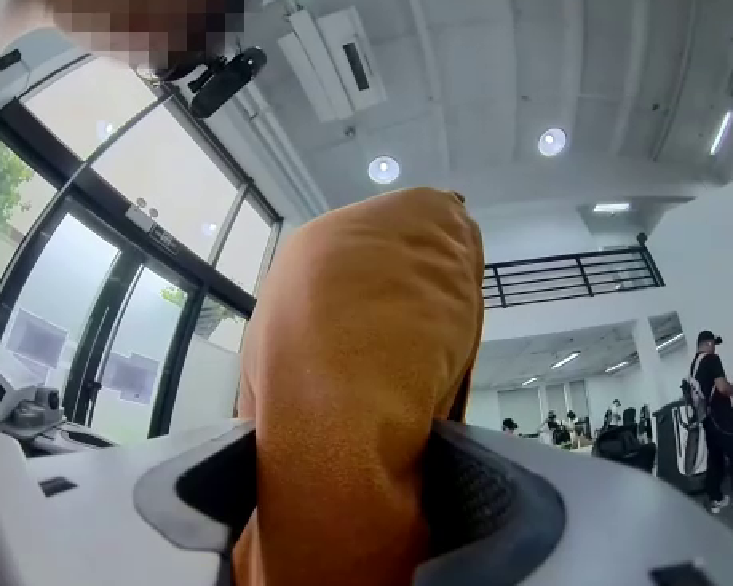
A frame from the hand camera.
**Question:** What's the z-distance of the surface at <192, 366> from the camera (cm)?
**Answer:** 214.0

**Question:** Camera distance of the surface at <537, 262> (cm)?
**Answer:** 371.8

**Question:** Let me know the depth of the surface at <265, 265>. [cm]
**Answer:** 362.1

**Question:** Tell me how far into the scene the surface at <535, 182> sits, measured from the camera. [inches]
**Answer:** 175.0

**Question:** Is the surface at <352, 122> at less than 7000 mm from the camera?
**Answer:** Yes.

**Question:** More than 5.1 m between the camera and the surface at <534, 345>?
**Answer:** No.

